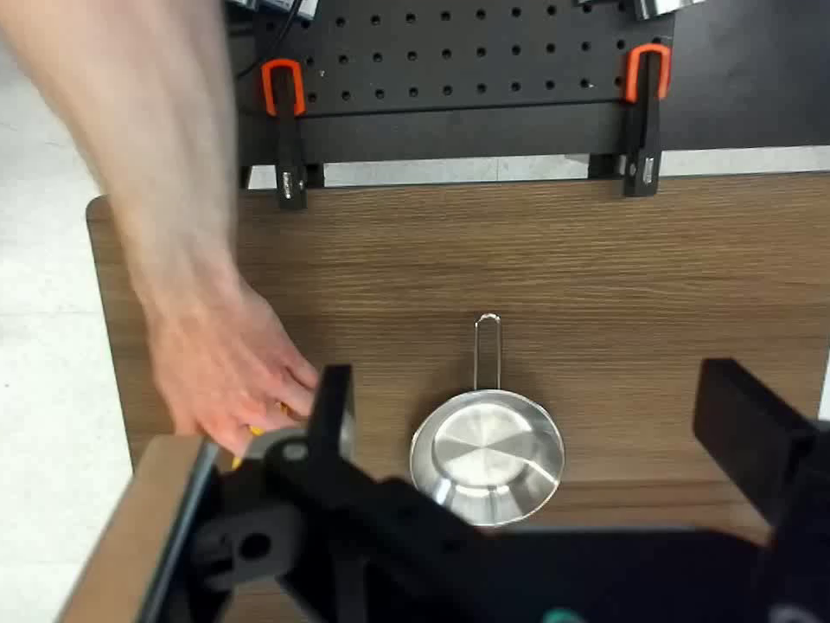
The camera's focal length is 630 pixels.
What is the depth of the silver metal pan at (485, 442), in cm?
54.8
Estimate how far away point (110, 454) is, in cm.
143.3
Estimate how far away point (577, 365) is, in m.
0.555
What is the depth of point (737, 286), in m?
0.530
